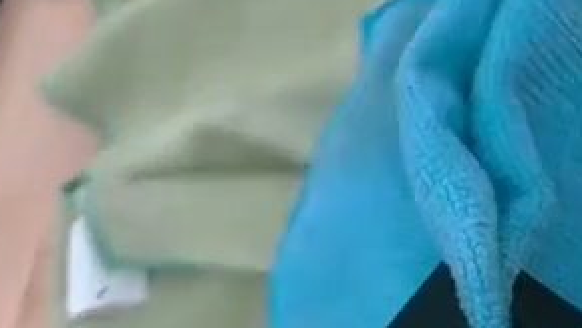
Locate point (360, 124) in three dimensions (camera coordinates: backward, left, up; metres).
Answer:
(-0.193, -0.021, 0.012)

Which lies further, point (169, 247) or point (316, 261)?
point (169, 247)

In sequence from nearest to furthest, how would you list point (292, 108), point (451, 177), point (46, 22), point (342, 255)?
point (451, 177) < point (342, 255) < point (292, 108) < point (46, 22)

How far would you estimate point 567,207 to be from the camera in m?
0.12

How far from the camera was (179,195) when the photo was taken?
0.26 meters

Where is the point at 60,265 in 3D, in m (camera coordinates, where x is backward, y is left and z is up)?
(-0.314, 0.101, -0.046)

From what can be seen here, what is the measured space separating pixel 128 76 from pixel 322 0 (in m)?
0.11

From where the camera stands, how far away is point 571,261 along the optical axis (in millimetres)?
115

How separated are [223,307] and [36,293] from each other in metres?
0.14

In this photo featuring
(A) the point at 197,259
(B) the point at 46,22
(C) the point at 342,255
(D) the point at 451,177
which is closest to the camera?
(D) the point at 451,177

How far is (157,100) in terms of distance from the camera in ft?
1.09

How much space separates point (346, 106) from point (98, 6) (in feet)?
0.77

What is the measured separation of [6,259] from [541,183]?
33.7 cm

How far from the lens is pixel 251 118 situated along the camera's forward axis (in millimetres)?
243

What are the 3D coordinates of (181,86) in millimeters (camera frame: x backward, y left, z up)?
(-326, 50, 37)

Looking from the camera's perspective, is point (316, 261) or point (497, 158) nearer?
point (497, 158)

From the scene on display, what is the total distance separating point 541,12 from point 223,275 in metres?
0.19

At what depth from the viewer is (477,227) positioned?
0.09 metres

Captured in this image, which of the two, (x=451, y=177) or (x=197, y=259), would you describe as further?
(x=197, y=259)

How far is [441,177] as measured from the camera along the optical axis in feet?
0.32

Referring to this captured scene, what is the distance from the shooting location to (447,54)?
0.372ft

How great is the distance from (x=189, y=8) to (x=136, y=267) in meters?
0.12

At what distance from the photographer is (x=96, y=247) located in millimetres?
291
